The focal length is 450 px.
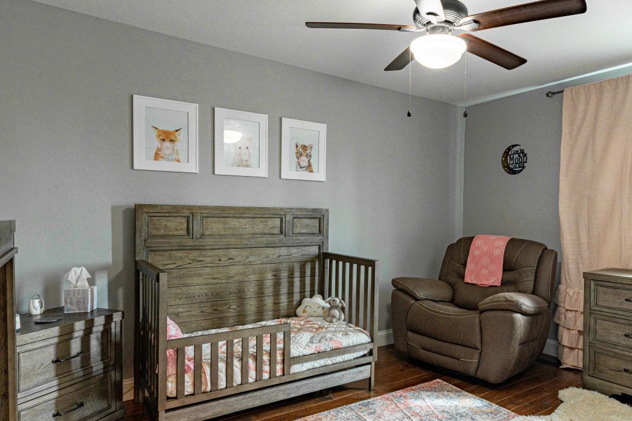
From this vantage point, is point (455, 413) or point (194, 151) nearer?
point (455, 413)

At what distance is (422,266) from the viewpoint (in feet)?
14.6

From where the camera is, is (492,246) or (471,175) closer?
(492,246)

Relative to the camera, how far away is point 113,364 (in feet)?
8.43

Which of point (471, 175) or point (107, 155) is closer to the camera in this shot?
point (107, 155)

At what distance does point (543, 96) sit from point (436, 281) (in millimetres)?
1933

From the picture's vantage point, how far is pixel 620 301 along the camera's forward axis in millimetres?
2748

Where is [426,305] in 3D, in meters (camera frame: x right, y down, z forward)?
(0.90, 0.77, 3.51)

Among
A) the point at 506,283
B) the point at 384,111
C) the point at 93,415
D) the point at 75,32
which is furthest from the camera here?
the point at 384,111

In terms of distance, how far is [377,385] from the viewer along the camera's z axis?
3.16m

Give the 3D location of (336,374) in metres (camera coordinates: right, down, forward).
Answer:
(0.14, 1.09, 2.96)

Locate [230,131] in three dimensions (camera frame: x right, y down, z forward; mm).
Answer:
(-604, -578, 3412)

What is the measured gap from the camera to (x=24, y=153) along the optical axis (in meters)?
2.78

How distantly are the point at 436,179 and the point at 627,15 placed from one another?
2.30 metres

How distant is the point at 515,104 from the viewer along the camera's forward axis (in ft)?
13.5

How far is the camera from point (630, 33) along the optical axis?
2693 millimetres

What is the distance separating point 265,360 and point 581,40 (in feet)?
9.51

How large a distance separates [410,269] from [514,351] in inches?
60.9

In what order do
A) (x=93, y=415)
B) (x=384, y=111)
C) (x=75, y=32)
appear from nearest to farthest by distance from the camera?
(x=93, y=415) → (x=75, y=32) → (x=384, y=111)

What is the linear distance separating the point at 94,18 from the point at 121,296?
173 cm

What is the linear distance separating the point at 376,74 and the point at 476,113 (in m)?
1.37

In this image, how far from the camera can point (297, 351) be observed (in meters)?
2.81

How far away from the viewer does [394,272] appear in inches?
168
